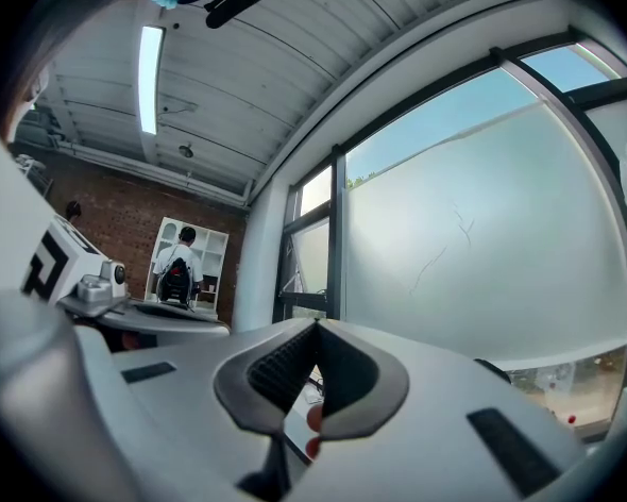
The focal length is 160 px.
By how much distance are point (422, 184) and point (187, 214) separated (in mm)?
2984

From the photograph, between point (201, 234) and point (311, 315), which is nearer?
point (311, 315)

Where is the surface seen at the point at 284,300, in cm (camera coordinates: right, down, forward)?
(-31.2, 52.7, 166.7)

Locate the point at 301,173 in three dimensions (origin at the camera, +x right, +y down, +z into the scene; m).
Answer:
(-0.160, -0.975, 1.903)

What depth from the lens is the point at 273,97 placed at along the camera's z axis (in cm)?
117.9

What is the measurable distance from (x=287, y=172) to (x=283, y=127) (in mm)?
551

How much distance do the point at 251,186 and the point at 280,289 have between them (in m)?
1.79

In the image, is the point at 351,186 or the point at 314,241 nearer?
the point at 351,186

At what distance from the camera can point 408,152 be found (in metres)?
0.88

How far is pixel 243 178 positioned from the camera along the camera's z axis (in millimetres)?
2390

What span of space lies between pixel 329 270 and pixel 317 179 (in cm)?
119.6

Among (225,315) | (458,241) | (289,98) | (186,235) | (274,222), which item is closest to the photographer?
(458,241)

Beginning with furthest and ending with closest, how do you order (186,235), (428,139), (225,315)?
(225,315), (186,235), (428,139)

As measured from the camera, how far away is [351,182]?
1.30 m

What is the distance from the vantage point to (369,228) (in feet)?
3.50

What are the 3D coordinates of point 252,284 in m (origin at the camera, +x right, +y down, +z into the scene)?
(-0.689, 0.380, 1.745)

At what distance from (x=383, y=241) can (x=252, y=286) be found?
1.43m

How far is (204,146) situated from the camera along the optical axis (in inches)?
66.25

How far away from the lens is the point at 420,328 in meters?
0.68

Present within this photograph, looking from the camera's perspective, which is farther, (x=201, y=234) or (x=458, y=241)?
(x=201, y=234)

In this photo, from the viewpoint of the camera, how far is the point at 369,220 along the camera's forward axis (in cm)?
107.7

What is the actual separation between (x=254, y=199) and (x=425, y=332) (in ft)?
9.63

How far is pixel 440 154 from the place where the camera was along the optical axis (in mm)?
702
